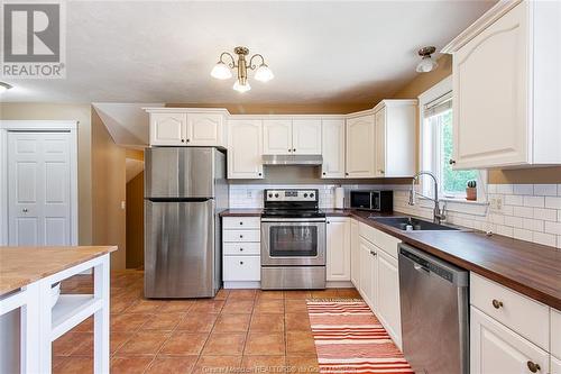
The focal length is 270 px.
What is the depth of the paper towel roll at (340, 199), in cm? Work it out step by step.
Edges: (339, 187), (339, 208)
Physical span ~ 29.3 cm
Span in pixels = 208 - 187 = 21 px
Depth = focal length * physical span / span in pixels = 270 * 29.3 / 21 = 376.7 cm
